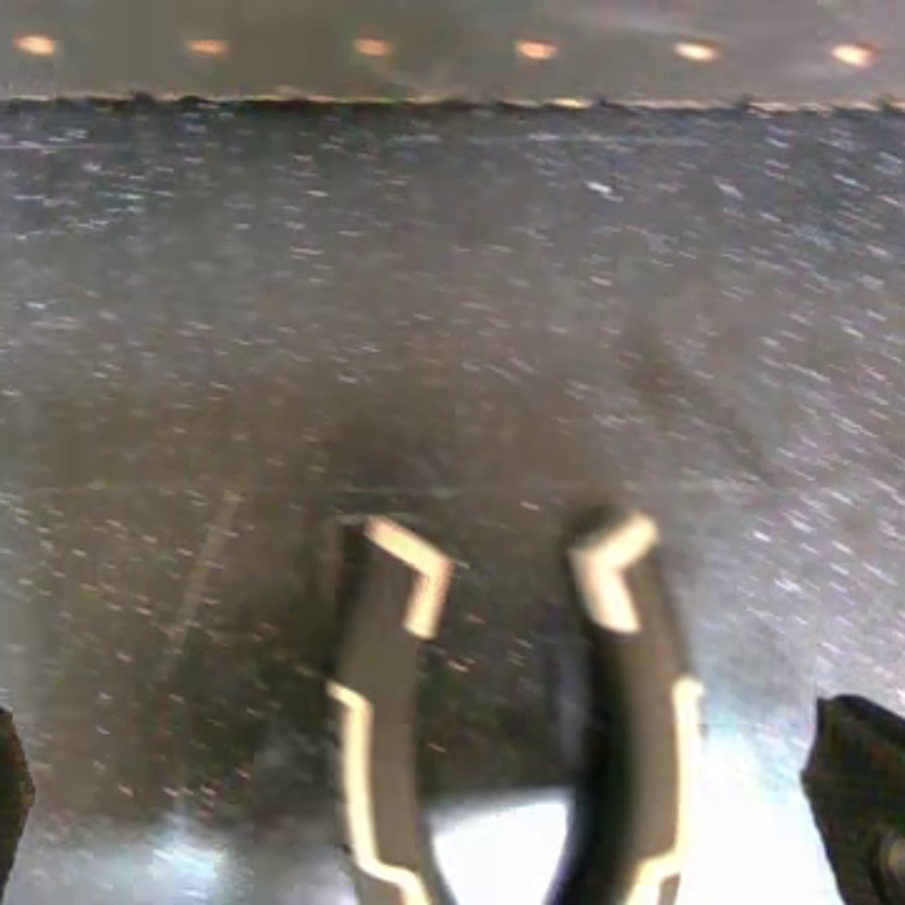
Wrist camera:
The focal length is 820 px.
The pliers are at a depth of 123 mm.
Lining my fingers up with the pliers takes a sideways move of 33 mm to the right.
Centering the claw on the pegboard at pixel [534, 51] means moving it 17 mm to the right and 74 mm up.
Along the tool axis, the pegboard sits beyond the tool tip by 78 mm.
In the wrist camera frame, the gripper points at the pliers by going down.
